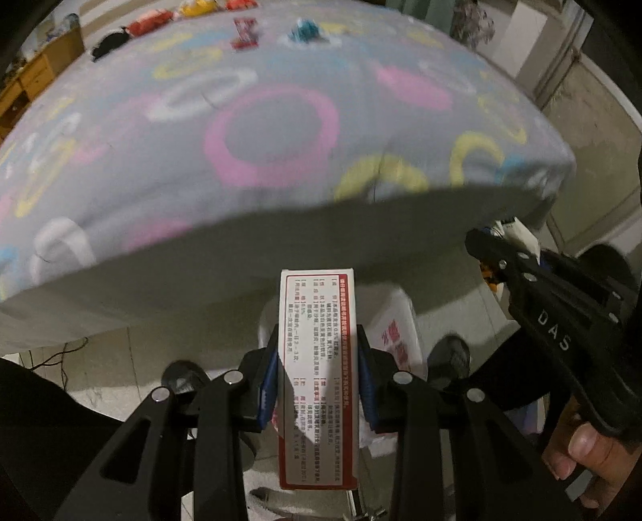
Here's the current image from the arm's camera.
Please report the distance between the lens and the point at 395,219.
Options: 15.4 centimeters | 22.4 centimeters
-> 22.4 centimeters
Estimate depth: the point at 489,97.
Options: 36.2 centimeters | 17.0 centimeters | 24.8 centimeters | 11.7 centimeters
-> 24.8 centimeters
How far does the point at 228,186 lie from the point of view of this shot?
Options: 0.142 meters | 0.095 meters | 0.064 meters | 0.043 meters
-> 0.142 meters
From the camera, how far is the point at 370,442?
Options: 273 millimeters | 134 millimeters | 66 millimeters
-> 273 millimeters
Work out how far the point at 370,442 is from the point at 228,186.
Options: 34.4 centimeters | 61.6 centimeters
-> 34.4 centimeters
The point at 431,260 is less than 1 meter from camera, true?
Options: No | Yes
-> Yes
